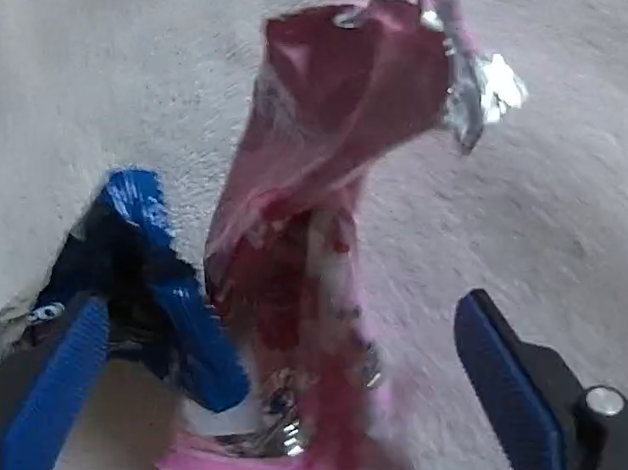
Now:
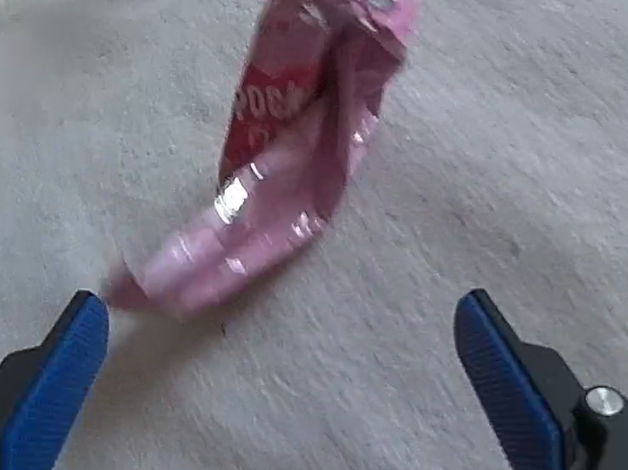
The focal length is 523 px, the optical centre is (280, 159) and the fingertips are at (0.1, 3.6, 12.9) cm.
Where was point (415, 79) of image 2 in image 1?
[481, 34]
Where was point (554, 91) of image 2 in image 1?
out of view
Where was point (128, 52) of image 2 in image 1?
out of view
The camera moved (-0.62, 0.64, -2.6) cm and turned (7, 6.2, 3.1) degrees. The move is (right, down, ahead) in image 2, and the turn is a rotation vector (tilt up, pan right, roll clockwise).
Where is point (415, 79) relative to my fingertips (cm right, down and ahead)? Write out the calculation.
Same point in image 1: (481, 34)
Lens distortion: too large to triangulate
Estimated depth ≈ 17.9 cm
Right of the camera ≈ 4.8 cm
Down from the camera ≈ -2.8 cm
Offset = (right, down, depth) - fingertips = (4.8, -2.8, 17.9) - (0.1, 3.6, 12.9) = (4.7, -6.4, 5.0) cm
Between the fingers? no
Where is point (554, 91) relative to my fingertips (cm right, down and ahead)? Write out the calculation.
Same point in image 1: out of view, so can't triangulate
Estimated depth ≈ 15.3 cm
Right of the camera ≈ 9.0 cm
Down from the camera ≈ -2.2 cm
Offset = (right, down, depth) - fingertips = (9.0, -2.2, 15.3) - (0.1, 3.6, 12.9) = (8.9, -5.8, 2.4) cm
Between the fingers? no
